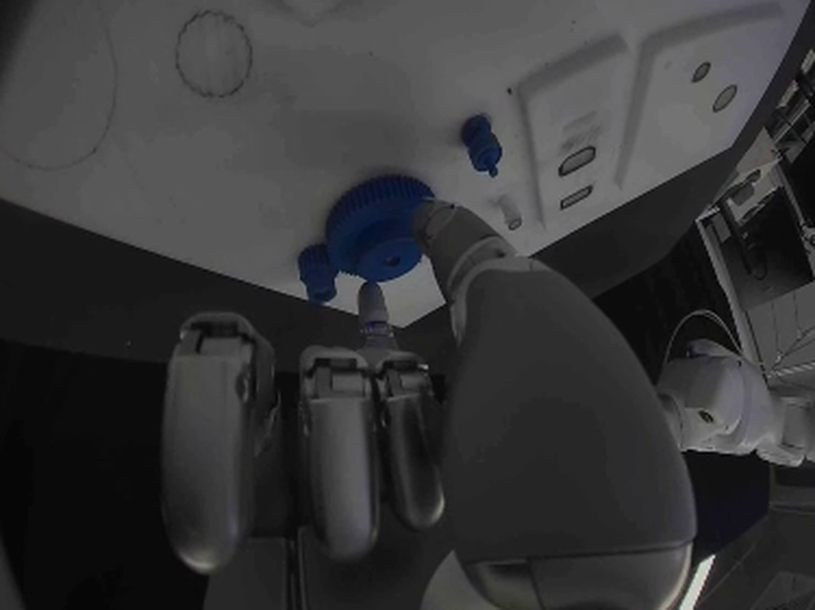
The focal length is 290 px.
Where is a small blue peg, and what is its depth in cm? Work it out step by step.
Position in the image: (479, 140)
Edge pixels: (470, 120), (494, 173)
Apparent span = sqrt((494 - 470)^2 + (173 - 120)^2) = 58 px
Real span: about 2.2 cm
Distance from the camera = focal length * real span / apparent span = 290 * 2.2 / 58 = 11.0 cm
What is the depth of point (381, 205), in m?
0.125
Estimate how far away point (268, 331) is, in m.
0.201
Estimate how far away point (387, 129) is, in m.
0.104
